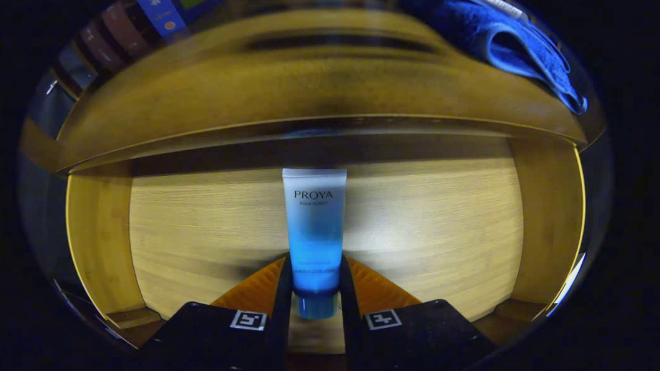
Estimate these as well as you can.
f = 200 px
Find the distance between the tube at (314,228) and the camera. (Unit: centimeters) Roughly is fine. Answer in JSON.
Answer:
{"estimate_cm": 11}
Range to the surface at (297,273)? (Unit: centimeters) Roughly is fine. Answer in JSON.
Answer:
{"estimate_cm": 12}
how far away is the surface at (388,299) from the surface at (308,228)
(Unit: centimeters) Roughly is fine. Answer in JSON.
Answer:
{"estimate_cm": 6}
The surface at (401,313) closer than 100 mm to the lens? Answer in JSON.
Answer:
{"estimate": true}
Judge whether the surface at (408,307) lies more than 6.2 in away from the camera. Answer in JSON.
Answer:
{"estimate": false}
